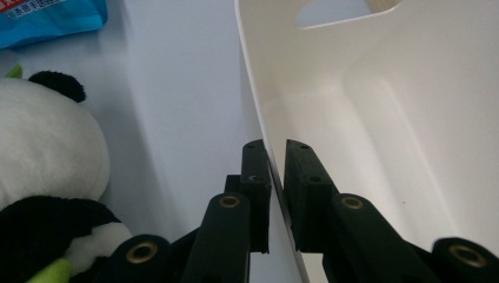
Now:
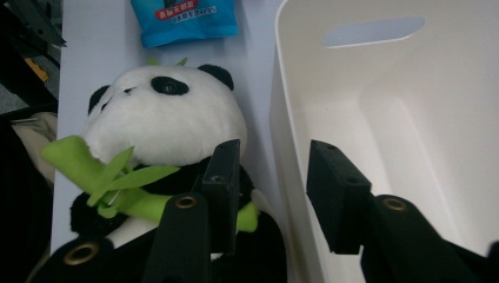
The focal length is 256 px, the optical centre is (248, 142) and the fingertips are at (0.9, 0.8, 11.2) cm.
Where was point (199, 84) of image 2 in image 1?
[7, 103]
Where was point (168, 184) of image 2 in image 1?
out of view
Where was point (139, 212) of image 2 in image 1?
out of view
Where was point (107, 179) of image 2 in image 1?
out of view
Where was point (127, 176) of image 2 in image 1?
out of view
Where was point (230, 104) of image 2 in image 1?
[62, 123]
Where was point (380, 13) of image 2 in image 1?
out of view
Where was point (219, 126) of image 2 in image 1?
[33, 158]
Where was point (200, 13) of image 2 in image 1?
[46, 3]
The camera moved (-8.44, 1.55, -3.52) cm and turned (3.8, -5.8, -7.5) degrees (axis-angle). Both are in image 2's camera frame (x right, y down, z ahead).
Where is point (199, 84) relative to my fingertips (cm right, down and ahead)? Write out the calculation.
Match in image 1: (7, 103)
Lens distortion: small
Without the rotation = (7, 103) rotated by (-3.8, 5.8, 7.5) degrees = (59, 96)
Shift in x = 59 - 199 = -140 px
Pixels from centre = 59 - 248 = -189 px
Depth = (focal length * move right - pixels from centre * move ahead) / shift = (256 * (-8.44) - (-189) * (-3.52)) / (-140) = (-2160.64 - 665.28) / (-140) = -2825.92 / (-140) = 20.2 cm
Right of the camera = (x - centre x) * depth / focal length = (199 - 248) * 20.2 / 256 = -3.9 cm
Down from the camera = (y - centre y) * depth / focal length = (84 - 142) * 20.2 / 256 = -4.6 cm
From the fingertips = (right, down, depth) - fingertips = (-3.9, -4.6, 20.2) - (0.9, 0.8, 11.2) = (-4.8, -5.4, 9.0) cm
Would the fingertips close on that exact spot? no
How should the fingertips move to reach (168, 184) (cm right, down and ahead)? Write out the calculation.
Match in image 1: out of view, so can't triangulate
Depth by eye: about 16.1 cm
Right of the camera = (x - centre x) * depth / focal length = (168 - 248) * 16.1 / 256 = -5.0 cm
Down from the camera = (y - centre y) * depth / focal length = (184 - 142) * 16.1 / 256 = 2.6 cm
From the fingertips = (right, down, depth) - fingertips = (-5.0, 2.6, 16.1) - (0.9, 0.8, 11.2) = (-5.9, 1.8, 4.9) cm
Would the fingertips close on that exact spot? no
